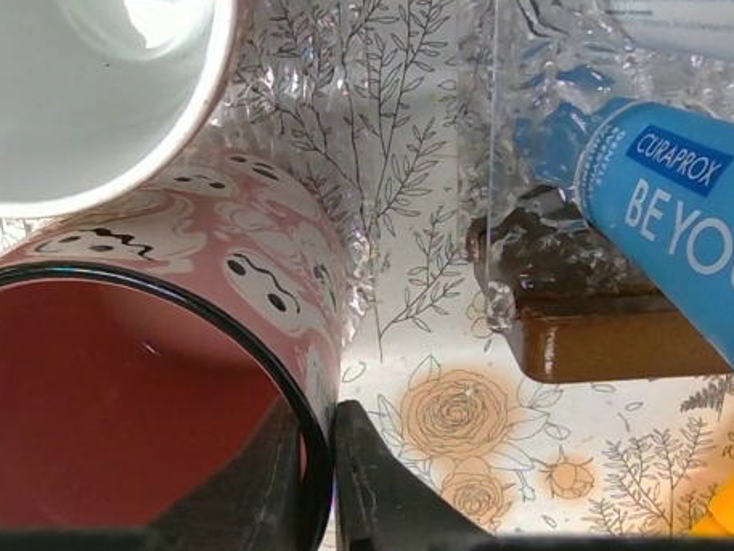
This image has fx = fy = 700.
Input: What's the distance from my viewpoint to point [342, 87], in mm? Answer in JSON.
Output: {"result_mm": 220}
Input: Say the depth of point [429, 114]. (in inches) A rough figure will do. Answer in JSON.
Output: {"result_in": 9}
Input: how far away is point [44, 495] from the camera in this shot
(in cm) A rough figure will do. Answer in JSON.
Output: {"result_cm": 15}
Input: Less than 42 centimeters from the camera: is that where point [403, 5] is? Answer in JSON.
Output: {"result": true}
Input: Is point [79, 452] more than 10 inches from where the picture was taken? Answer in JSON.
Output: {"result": false}
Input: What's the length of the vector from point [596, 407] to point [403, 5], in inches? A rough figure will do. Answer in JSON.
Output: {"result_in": 6}
